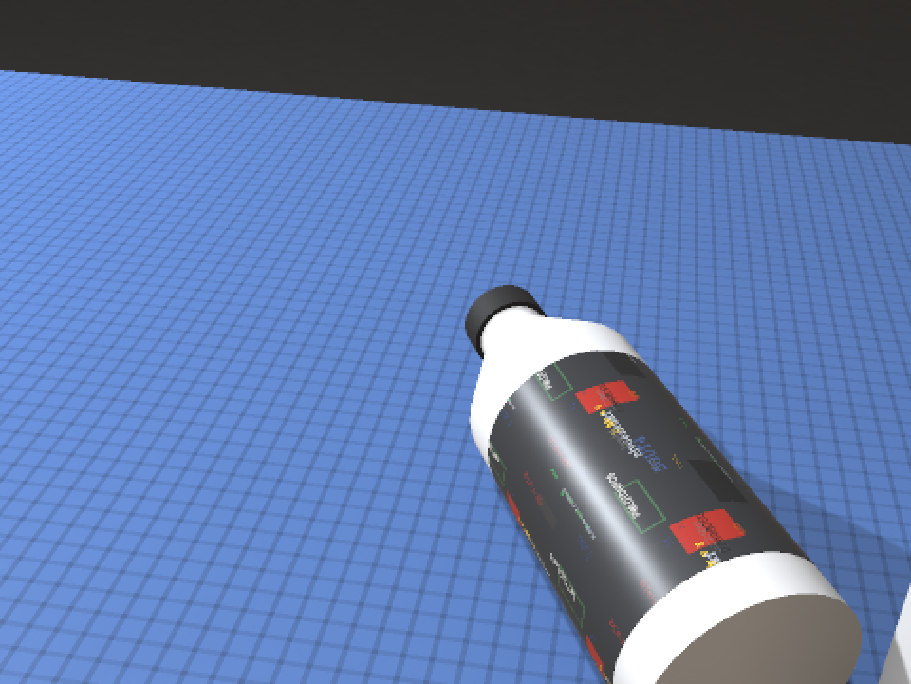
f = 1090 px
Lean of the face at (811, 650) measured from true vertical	0 deg
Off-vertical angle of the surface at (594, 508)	45 deg
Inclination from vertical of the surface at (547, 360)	68 deg
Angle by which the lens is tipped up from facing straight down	57 deg
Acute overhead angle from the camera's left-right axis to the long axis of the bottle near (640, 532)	72 deg
